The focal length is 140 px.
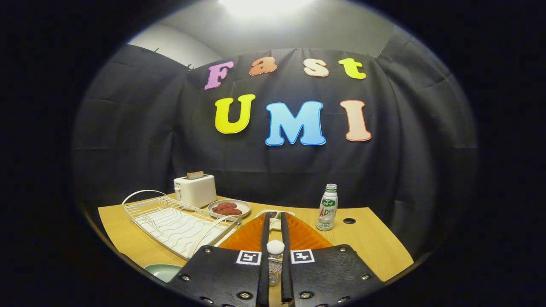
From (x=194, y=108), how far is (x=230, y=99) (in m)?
0.316

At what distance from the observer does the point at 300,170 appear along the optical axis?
0.766 meters

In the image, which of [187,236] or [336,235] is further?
[336,235]

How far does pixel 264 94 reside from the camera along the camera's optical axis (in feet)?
2.627

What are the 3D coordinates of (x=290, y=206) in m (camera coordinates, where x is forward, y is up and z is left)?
(0.777, -0.320, -0.082)

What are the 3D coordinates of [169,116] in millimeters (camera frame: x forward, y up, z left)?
(830, 398, 860)

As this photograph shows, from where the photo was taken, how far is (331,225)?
1.368ft

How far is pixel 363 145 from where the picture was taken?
0.685 m

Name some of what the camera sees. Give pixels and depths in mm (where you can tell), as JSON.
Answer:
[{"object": "white toaster", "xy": [195, 190], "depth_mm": 541}, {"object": "white wire dish rack", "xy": [179, 221]}, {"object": "small perforated see-through basket", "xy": [275, 269]}, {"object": "pale green plate", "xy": [164, 271]}, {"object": "small white dish", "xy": [289, 212]}, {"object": "orange ridged mat", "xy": [303, 236]}]

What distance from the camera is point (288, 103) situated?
0.775 m

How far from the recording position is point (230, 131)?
83.4cm

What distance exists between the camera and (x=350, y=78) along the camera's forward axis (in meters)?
0.694

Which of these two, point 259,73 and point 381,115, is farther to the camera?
point 259,73

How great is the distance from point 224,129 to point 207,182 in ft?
1.351

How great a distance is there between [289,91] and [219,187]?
83.7 centimetres

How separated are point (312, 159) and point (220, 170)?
0.572 m

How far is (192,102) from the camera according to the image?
87.9 centimetres

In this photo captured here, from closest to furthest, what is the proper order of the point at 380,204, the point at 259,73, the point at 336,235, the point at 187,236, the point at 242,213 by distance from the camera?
1. the point at 187,236
2. the point at 336,235
3. the point at 242,213
4. the point at 380,204
5. the point at 259,73
